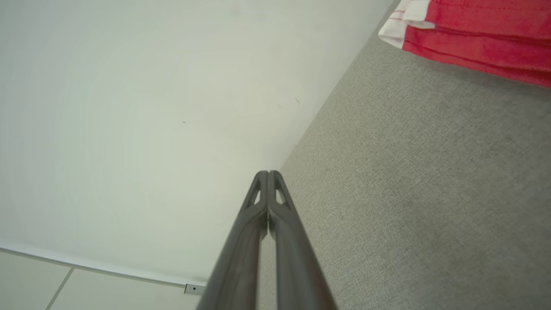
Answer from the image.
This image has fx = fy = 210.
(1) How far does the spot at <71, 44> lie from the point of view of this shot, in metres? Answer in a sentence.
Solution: Seen from the camera, the spot at <71, 44> lies at a depth of 0.430 m.
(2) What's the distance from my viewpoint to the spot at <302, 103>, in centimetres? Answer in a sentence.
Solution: From the lens, the spot at <302, 103> is about 52.4 cm away.
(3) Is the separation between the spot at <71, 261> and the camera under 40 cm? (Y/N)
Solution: N.
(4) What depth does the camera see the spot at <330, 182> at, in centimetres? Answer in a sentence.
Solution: From the viewpoint of this photo, the spot at <330, 182> is 26.7 cm away.
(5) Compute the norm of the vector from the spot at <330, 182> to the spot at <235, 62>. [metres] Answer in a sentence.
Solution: The direct distance between the spot at <330, 182> and the spot at <235, 62> works out to 0.350 m.
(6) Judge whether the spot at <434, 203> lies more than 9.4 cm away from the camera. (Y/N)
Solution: Y.
